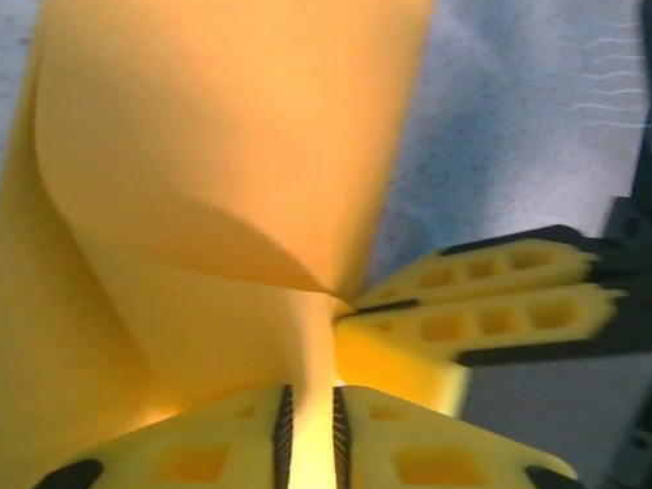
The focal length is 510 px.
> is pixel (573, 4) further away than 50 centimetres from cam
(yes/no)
No
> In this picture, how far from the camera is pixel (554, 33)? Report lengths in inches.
Along the camera's viewing axis, pixel (554, 33) is 9.3 inches out.
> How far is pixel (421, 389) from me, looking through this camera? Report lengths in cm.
The range from the camera to pixel (421, 389) is 10.9 centimetres.
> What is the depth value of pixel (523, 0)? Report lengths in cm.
The range from the camera to pixel (523, 0) is 19.8 centimetres.
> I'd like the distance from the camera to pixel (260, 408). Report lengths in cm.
From the lens, pixel (260, 408) is about 7.8 centimetres away.
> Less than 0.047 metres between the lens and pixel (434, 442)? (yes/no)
No
